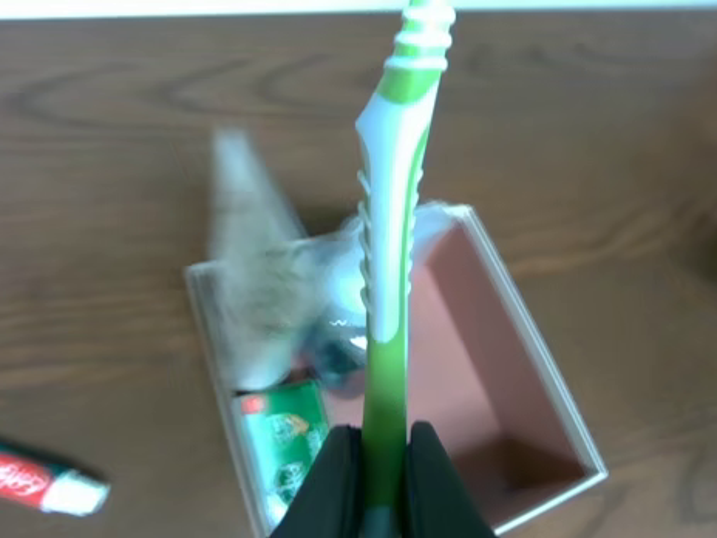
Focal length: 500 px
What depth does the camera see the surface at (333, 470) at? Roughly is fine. 8 centimetres
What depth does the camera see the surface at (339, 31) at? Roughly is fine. 54 centimetres
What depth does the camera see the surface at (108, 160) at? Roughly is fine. 41 centimetres
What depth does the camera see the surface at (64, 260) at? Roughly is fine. 37 centimetres
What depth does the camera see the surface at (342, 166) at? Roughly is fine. 46 centimetres
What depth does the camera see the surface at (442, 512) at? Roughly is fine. 7 centimetres
